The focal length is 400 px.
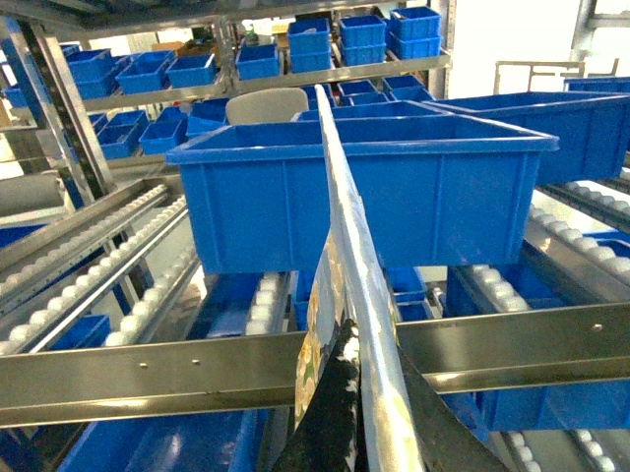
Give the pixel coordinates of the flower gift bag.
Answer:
(347, 247)

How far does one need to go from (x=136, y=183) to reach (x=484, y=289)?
3.680ft

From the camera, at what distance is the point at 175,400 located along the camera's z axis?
437 mm

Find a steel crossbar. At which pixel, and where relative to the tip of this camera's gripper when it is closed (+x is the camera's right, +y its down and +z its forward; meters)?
(147, 370), offset (-0.210, 0.118, 0.347)

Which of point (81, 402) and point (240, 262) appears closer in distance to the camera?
point (81, 402)

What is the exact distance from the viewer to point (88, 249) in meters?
0.906

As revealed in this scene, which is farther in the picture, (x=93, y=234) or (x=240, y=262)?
(x=93, y=234)

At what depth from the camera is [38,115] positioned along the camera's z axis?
3.416 ft

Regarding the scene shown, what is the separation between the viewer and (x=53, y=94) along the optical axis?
1.011m

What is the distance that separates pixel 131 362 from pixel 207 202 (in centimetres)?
21.7

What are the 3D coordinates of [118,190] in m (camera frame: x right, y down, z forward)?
(-0.617, -0.167, 1.182)

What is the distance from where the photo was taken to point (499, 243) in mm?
558

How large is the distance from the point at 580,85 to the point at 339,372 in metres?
1.412

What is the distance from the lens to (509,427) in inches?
34.04

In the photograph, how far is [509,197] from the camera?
0.527 metres

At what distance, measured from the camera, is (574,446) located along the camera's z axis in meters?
0.931

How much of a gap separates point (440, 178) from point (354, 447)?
485 mm

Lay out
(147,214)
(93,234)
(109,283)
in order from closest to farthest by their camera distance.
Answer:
(109,283) → (93,234) → (147,214)

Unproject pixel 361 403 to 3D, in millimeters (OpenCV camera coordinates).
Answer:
(7, 29, 72)
